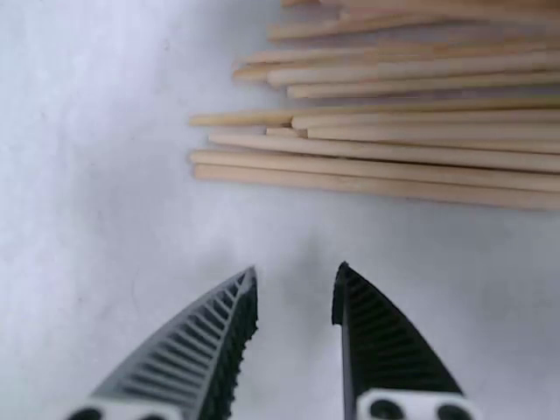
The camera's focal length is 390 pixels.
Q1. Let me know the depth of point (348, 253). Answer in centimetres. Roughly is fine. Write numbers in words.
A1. fourteen centimetres

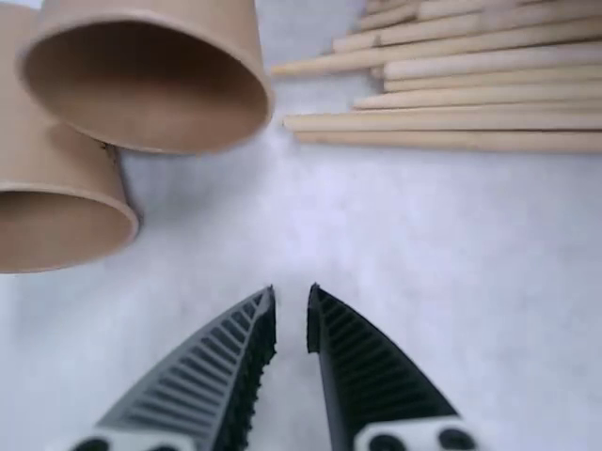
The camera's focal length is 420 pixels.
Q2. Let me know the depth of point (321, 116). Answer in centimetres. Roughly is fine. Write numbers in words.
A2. fifteen centimetres

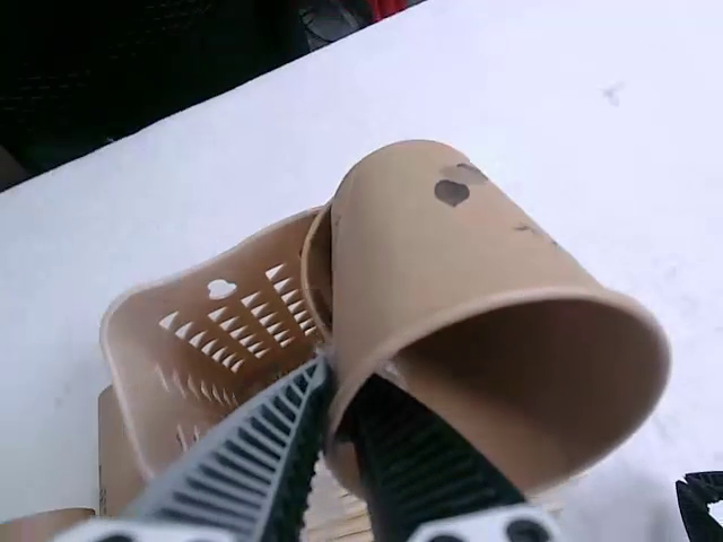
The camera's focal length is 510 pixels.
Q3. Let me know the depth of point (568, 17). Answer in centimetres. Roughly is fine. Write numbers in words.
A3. forty-two centimetres

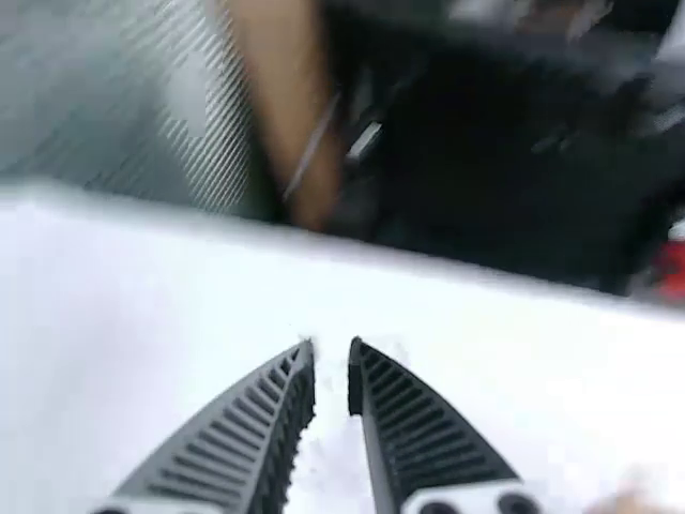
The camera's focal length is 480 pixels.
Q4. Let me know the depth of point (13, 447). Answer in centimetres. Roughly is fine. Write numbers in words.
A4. thirty-four centimetres

